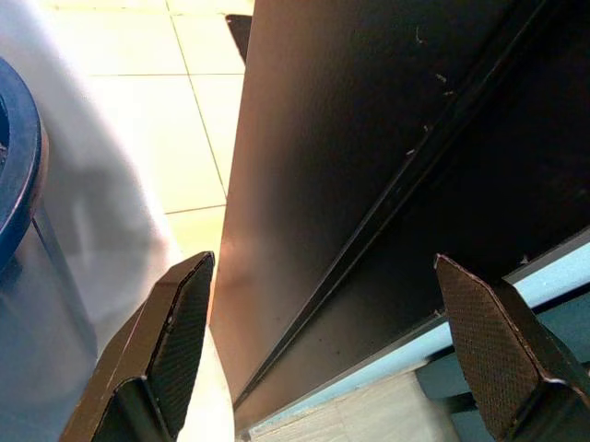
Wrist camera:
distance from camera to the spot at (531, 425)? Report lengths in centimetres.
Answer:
7.2 centimetres.
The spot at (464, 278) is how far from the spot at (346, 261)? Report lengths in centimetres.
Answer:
7.8 centimetres.
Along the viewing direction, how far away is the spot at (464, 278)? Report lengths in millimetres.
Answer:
91 millimetres.
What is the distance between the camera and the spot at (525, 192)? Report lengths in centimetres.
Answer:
8.6 centimetres.
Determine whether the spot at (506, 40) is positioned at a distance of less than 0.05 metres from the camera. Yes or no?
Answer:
No.
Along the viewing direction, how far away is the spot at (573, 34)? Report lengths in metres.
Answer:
0.068 metres.
